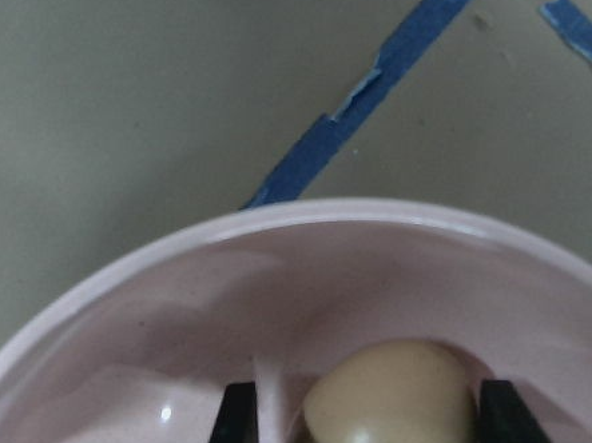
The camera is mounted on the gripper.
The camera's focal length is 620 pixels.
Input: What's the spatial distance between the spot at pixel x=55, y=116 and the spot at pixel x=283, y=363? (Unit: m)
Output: 0.089 m
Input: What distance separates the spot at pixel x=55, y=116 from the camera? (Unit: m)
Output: 0.163 m
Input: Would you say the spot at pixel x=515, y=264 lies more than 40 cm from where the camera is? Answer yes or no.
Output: no
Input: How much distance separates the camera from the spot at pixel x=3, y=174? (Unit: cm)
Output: 16.5 cm
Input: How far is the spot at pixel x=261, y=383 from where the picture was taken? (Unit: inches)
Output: 6.7 in
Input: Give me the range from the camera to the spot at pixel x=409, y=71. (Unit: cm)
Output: 16.6 cm
